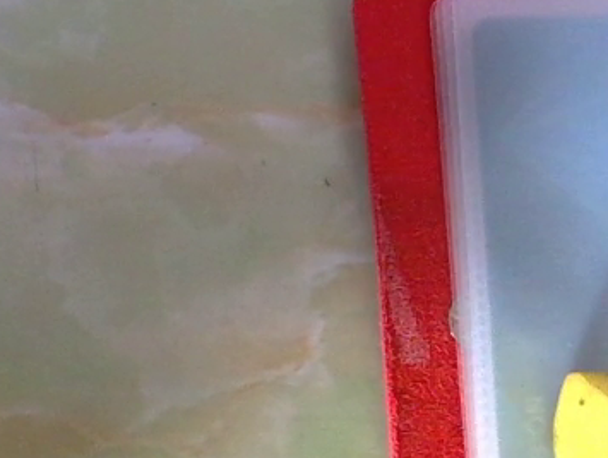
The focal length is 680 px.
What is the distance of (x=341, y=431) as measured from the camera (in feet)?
0.34

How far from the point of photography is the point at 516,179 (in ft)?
0.34

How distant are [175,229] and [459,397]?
0.161 ft

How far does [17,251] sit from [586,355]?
8.6cm

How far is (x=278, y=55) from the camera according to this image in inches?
4.05

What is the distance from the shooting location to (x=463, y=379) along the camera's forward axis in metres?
0.11

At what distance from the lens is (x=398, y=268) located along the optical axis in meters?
0.10

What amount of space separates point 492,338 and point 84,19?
0.257 ft

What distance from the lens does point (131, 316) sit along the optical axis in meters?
0.10

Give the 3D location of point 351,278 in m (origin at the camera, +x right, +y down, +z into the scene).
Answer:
(0.007, 0.007, 0.104)

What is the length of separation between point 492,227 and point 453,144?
14 mm

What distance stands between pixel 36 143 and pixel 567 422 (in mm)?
85

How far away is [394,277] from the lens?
4.11 inches

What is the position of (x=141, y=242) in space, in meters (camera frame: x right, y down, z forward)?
(-0.024, 0.002, 0.099)

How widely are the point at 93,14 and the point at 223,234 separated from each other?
0.04m

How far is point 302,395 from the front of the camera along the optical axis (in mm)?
103

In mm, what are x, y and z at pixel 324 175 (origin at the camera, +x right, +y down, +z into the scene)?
(3, -8, 104)

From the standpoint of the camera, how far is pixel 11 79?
0.315ft
